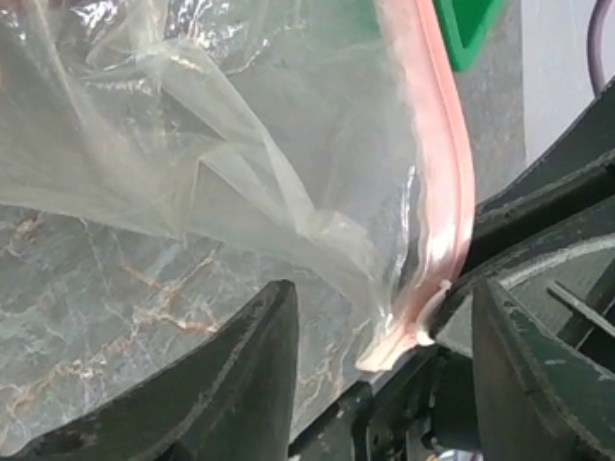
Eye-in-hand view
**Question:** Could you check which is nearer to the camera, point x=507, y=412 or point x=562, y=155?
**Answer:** point x=507, y=412

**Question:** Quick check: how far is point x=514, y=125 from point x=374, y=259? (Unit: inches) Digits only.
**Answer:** 21.3

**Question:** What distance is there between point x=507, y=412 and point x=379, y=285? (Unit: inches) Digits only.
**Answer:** 2.4

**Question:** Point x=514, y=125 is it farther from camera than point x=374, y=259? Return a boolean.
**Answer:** true

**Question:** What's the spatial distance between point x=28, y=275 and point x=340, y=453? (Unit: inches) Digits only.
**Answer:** 8.9

